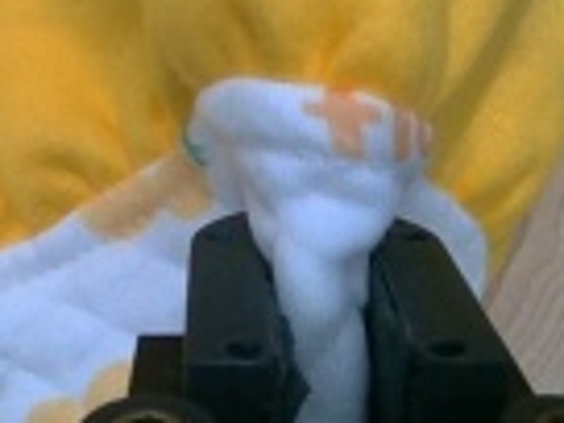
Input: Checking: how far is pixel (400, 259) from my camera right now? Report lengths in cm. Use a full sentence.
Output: The camera is separated from pixel (400, 259) by 9.1 cm.
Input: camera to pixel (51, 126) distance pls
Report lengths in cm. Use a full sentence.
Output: The camera is separated from pixel (51, 126) by 11.7 cm.
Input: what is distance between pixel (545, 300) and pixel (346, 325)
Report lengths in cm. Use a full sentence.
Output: Taking depth into account, pixel (545, 300) and pixel (346, 325) are 9.8 cm apart.
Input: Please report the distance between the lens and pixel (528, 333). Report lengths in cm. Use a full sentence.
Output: From the lens, pixel (528, 333) is about 17.4 cm away.
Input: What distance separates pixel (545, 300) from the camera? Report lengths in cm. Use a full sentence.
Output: Measured from the camera, pixel (545, 300) is 17.6 cm away.
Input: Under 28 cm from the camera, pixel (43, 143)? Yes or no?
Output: Yes.
